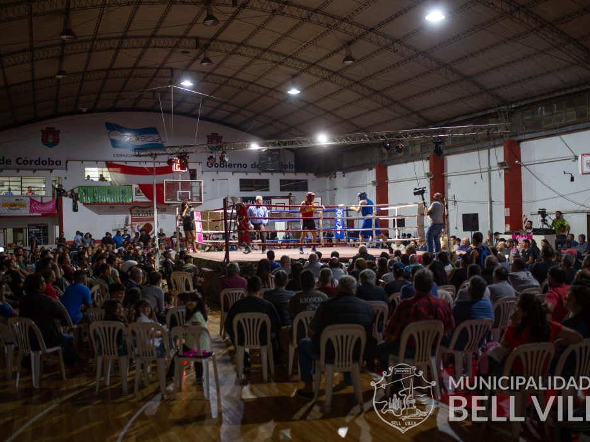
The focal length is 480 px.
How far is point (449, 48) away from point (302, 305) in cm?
1208

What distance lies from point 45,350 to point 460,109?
16610mm

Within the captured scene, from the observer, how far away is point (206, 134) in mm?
26377

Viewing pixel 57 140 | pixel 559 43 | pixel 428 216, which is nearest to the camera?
pixel 428 216

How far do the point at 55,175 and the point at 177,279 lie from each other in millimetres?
18454

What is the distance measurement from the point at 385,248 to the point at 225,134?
55.1 feet

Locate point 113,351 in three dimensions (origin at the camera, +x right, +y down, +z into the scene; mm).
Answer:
(-1706, 1232, 4588)

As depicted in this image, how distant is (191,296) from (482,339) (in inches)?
110

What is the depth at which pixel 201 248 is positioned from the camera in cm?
1437

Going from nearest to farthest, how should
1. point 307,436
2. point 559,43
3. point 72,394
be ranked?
point 307,436 → point 72,394 → point 559,43

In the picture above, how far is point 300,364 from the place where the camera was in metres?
4.36

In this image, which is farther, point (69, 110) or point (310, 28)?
point (69, 110)

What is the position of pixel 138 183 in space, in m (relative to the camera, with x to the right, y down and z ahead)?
(-7.85, -1.88, 24.40)

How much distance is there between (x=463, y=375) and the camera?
4.43m

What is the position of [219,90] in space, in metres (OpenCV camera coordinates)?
(-3.39, -5.87, 21.71)

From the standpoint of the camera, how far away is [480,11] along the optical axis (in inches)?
474

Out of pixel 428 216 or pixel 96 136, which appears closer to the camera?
pixel 428 216

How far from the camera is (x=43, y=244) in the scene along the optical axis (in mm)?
23294

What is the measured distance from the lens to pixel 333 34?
14.7 m

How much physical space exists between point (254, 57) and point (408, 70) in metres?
5.56

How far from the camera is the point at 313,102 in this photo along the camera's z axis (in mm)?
20783

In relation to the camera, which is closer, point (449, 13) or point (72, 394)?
point (72, 394)

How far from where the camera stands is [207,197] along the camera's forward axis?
85.2 feet
